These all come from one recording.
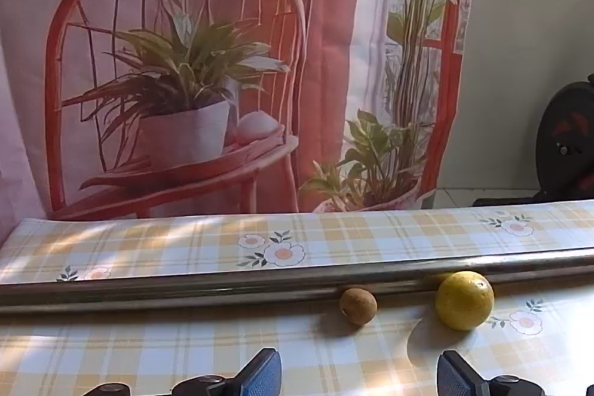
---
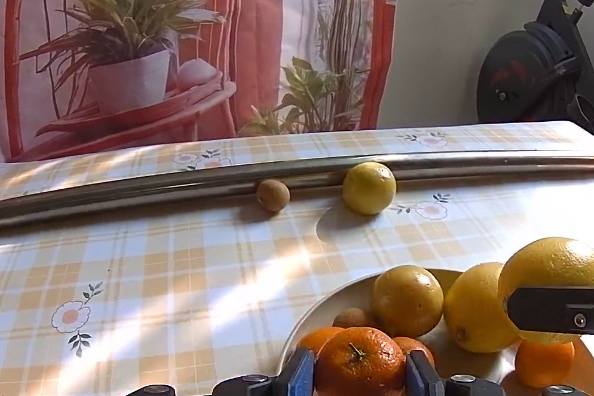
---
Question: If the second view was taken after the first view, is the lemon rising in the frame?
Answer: yes

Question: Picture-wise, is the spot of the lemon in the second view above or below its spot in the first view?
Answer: above

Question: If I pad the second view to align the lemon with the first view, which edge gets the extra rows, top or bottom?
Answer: top

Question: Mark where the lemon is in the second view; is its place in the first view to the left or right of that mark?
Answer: right

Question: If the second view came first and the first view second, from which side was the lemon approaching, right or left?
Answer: left

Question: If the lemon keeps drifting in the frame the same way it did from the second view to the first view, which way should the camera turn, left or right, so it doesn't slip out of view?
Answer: right

